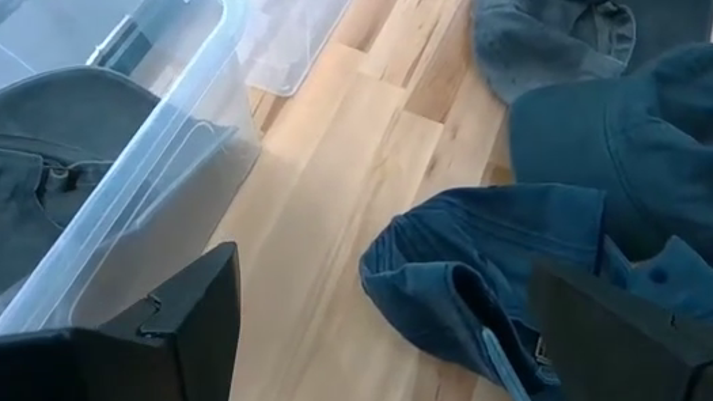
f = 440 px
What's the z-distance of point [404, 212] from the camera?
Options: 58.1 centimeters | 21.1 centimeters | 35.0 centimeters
35.0 centimeters

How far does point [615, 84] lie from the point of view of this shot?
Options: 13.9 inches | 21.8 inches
13.9 inches

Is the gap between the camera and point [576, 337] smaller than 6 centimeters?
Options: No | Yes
No

